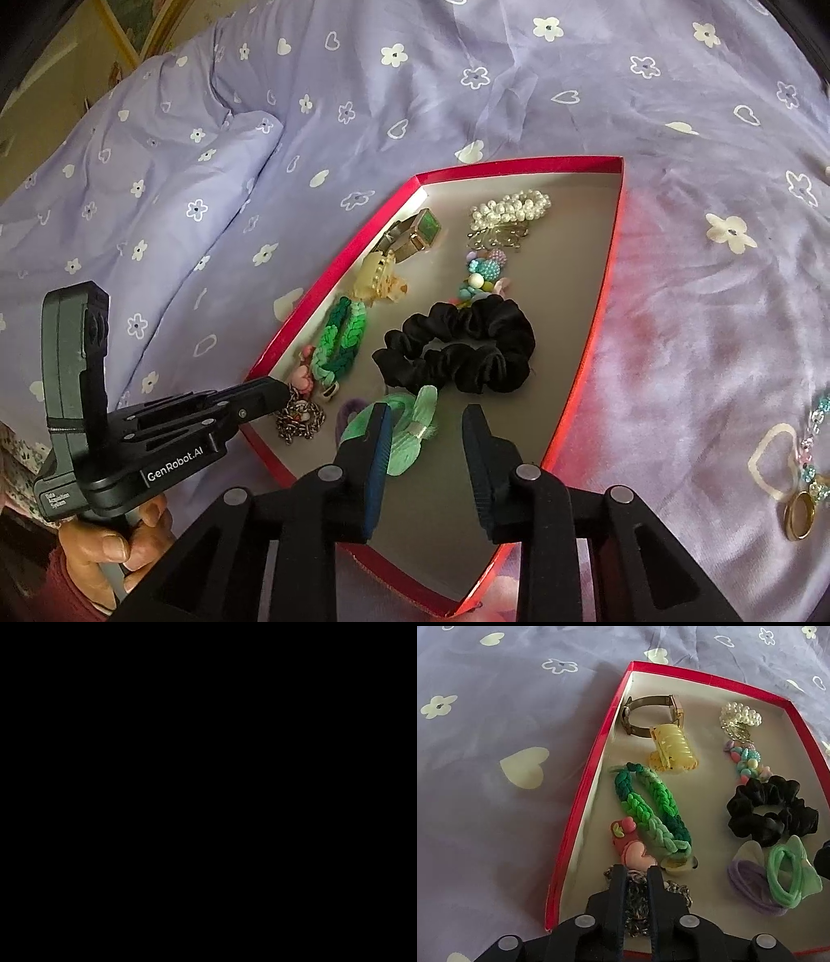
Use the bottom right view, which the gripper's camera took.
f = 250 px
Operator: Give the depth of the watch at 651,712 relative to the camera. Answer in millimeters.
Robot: about 244mm
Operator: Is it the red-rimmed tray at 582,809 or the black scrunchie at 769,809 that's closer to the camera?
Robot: the red-rimmed tray
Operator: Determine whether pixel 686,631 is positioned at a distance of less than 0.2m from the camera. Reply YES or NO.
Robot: NO
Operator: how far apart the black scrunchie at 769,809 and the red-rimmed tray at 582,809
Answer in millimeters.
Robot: about 139mm
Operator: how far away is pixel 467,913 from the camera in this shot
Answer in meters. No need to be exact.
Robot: about 0.10m
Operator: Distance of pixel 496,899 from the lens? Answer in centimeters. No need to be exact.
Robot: about 11cm
